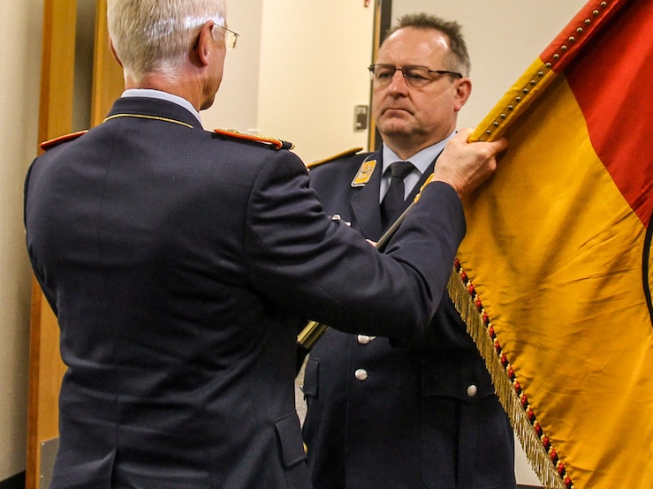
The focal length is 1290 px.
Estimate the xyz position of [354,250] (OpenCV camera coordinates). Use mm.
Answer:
(38, 7, 1695)

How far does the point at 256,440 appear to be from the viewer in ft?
5.69

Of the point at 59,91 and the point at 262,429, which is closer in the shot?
the point at 262,429

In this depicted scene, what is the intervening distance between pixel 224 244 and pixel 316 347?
58cm

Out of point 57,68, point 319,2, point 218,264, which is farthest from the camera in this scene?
point 319,2

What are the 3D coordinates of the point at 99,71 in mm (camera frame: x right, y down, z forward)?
(-848, -657, 5006)

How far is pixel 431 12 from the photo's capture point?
5.09 metres

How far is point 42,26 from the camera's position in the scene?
15.9 feet

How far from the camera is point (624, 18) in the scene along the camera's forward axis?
1.87 meters

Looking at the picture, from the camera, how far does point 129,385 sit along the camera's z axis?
1710 millimetres

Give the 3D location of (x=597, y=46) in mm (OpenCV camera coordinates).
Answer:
(405, -297, 1891)

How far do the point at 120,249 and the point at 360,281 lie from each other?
302 millimetres

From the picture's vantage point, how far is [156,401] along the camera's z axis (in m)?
1.70

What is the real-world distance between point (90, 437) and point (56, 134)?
10.3 ft

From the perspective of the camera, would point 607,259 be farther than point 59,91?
No

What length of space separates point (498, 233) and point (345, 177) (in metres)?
0.43

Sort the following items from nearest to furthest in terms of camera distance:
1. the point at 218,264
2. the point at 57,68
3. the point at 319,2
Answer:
the point at 218,264 → the point at 57,68 → the point at 319,2

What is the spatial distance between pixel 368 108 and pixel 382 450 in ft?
16.8

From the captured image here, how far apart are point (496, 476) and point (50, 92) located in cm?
306

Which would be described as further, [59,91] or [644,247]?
[59,91]

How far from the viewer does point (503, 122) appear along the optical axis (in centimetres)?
193

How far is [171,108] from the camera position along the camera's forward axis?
5.70ft

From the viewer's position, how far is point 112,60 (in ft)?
16.5
